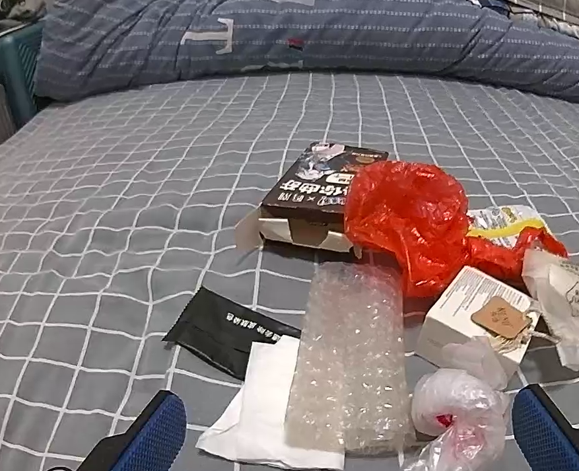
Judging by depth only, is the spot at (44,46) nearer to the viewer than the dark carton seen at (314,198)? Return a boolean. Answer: false
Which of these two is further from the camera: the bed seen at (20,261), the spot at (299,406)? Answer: bed seen at (20,261)
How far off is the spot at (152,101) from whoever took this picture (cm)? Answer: 82.6
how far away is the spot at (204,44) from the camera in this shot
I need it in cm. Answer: 86.2
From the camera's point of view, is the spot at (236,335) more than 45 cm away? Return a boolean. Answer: false
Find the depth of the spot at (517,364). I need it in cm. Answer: 20.9
